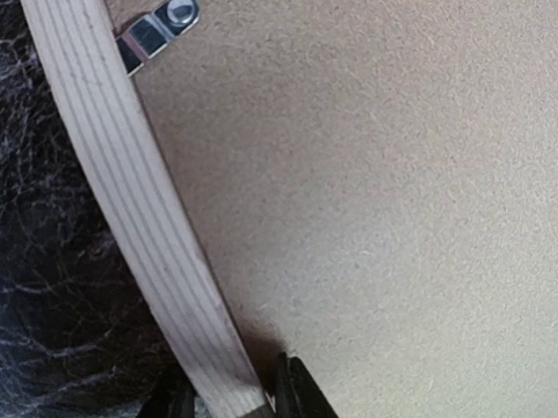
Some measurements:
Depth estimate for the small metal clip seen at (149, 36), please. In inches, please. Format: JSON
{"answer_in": 3.4}
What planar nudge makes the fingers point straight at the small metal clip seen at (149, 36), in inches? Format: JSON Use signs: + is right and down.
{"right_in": -0.8, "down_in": -3.1}
